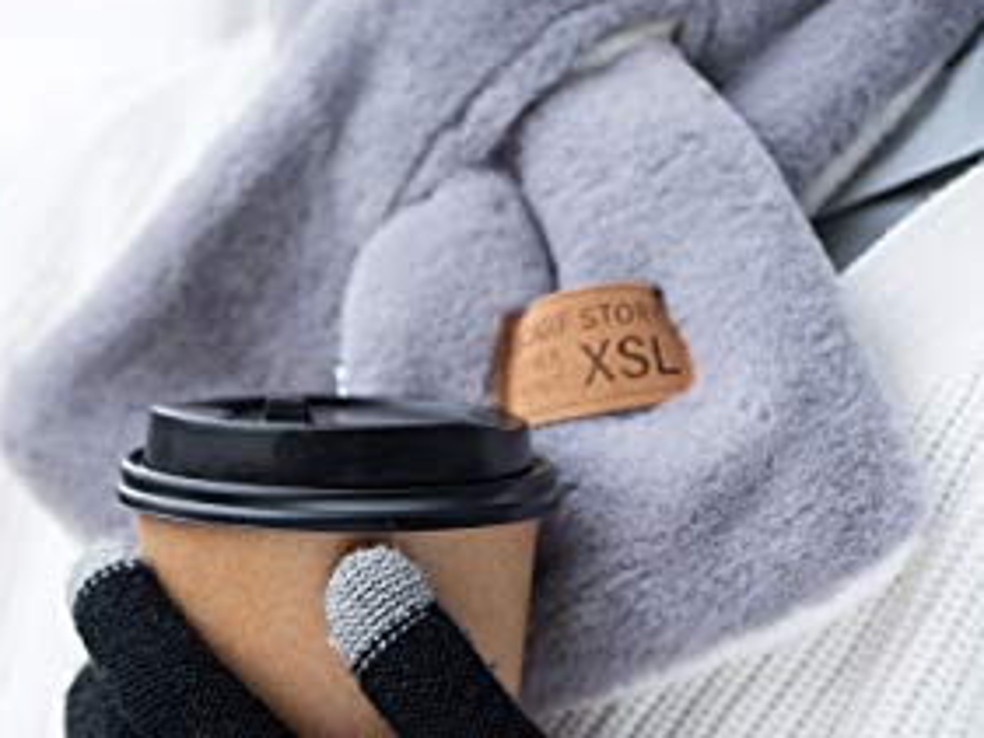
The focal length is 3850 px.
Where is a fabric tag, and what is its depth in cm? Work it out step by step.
Position in the image: (590, 355)
Opposite edges: (492, 372), (684, 341)
Span in the image = sqrt((684 - 492)**2 + (372 - 341)**2) = 194 px
Actual span ~ 4.3 cm
Distance = focal length * actual span / span in the image = 3850 * 4.3 / 194 = 85.3 cm
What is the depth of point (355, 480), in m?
0.77
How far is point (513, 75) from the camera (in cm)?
87.1
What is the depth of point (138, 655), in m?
0.79
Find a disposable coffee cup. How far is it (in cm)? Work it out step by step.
Position in the image: (327, 505)
Opposite edges: (124, 501), (534, 568)
Span in the image = sqrt((534 - 124)**2 + (568 - 501)**2) = 415 px
Actual span ~ 8.4 cm
Distance = focal length * actual span / span in the image = 3850 * 8.4 / 415 = 77.9 cm
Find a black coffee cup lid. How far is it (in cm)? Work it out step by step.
Position in the image: (337, 466)
Opposite edges: (124, 463), (555, 473)
Span in the image = sqrt((555 - 124)**2 + (473 - 463)**2) = 431 px
Actual span ~ 8.7 cm
Distance = focal length * actual span / span in the image = 3850 * 8.7 / 431 = 77.7 cm
